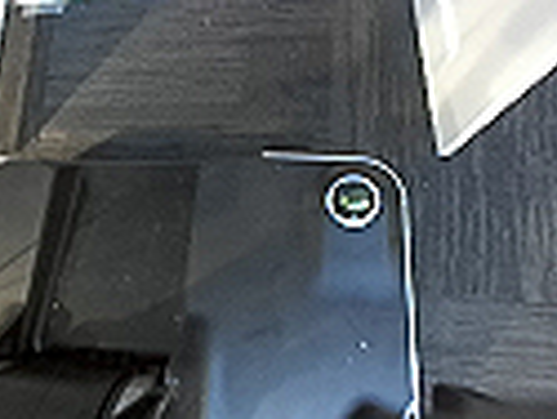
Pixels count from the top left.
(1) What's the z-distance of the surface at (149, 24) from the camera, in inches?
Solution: 30.9 inches
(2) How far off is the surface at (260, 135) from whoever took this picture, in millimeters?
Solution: 733 millimeters
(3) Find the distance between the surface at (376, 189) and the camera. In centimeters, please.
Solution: 42.6 centimeters
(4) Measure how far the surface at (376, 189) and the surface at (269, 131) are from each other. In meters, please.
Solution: 0.354 meters
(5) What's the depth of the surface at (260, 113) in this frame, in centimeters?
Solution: 74.0 centimeters
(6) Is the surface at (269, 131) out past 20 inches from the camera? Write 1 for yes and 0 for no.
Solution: 1
